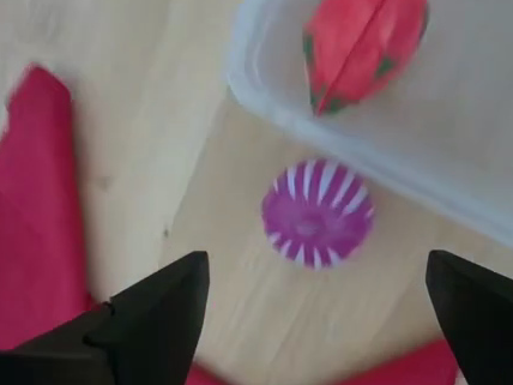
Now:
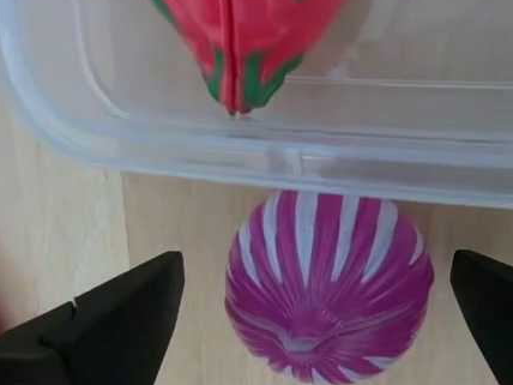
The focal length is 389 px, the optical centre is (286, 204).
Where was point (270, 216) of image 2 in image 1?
[309, 170]
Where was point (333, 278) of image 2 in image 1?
[331, 207]
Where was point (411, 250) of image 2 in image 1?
[367, 210]
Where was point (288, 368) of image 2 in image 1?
[288, 242]
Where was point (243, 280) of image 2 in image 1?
[285, 193]
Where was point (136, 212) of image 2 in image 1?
[215, 136]
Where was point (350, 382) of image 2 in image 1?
[314, 262]
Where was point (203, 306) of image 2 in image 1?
[231, 207]
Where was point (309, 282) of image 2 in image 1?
[320, 204]
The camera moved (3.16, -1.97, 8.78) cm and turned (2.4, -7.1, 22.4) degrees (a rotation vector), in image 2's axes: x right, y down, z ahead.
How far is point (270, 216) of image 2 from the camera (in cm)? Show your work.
Match in image 1: (309, 170)
Lens distortion: small
Without the rotation = (309, 170) rotated by (-2.4, 7.1, -22.4) degrees = (345, 170)
Parallax in x = 345 - 270 = 75 px
Pixels from centre = 345 - 286 = 59 px
Depth = (focal length * move right - pixels from centre * move ahead) / parallax = (389 * 3.16 - 59 * 8.78) / 75 = (1229.24 - 518.02) / 75 = 711.22 / 75 = 9.5 cm
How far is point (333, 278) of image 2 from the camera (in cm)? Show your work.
Match in image 1: (331, 207)
Lens distortion: small
Without the rotation = (331, 207) rotated by (-2.4, 7.1, -22.4) degrees = (380, 196)
Parallax in y = 196 - 278 = -82 px
Pixels from centre = 196 - 204 = -8 px
Depth = (focal length * move down - pixels from centre * move ahead) / parallax = (389 * (-1.97) - (-8) * 8.78) / (-82) = (-766.33 - (-70.24)) / (-82) = -696.09 / (-82) = 8.5 cm
